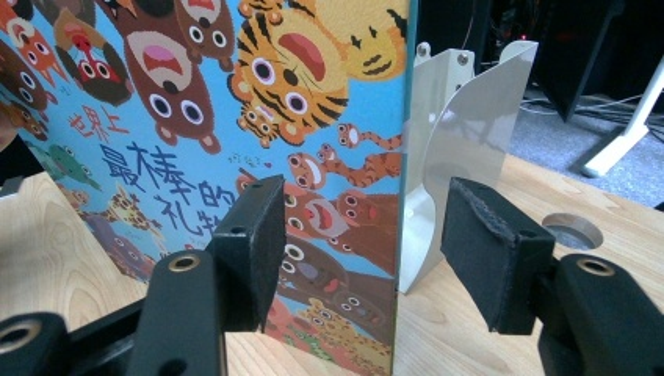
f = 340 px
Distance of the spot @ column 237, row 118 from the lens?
14.2 cm.
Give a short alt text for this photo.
Black gripper near a colourful children's book on a table
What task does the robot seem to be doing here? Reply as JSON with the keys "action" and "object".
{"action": "grasp", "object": "picture book"}
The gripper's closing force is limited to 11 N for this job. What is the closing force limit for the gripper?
11 N
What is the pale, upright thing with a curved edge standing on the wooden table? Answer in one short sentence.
It looks like a bookend or an upright holder.
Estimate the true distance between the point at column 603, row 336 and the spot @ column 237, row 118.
13.2 cm.
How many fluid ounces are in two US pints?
32 fluid ounces
